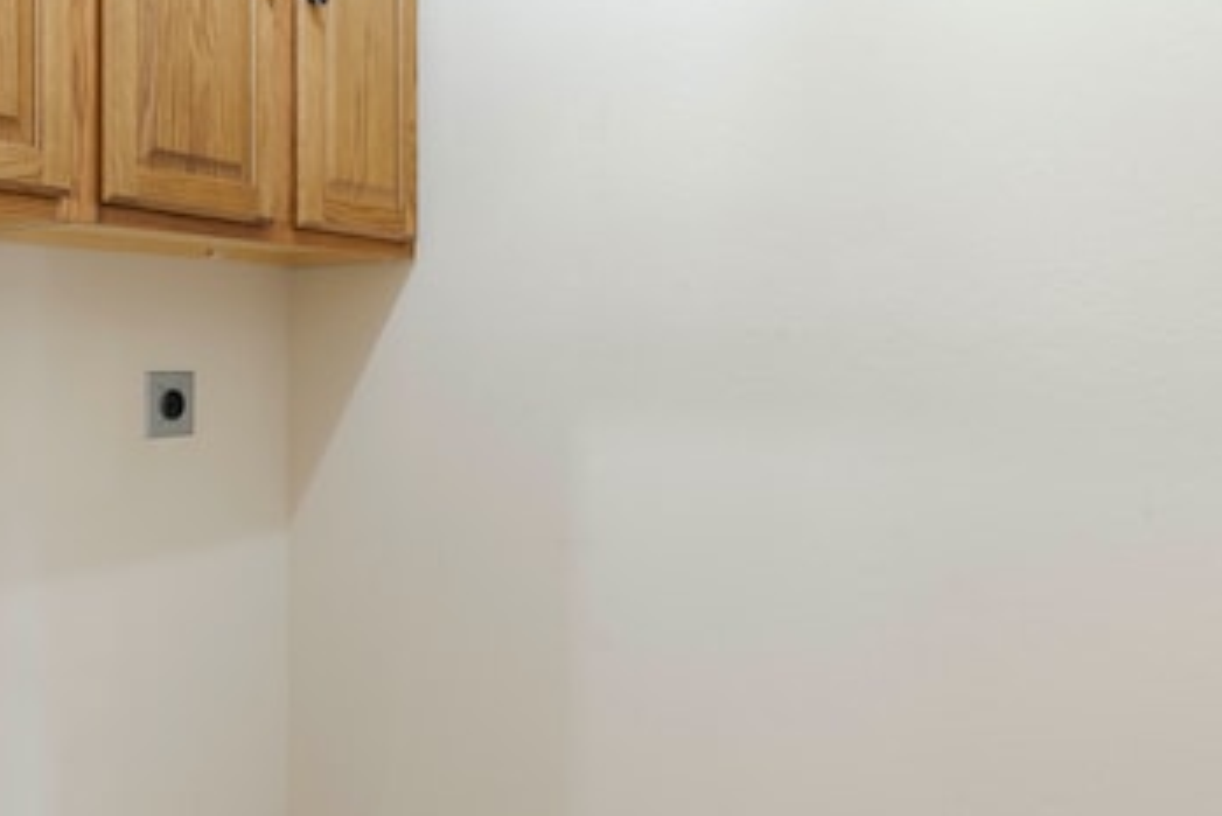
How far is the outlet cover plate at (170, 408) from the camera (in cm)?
173.7
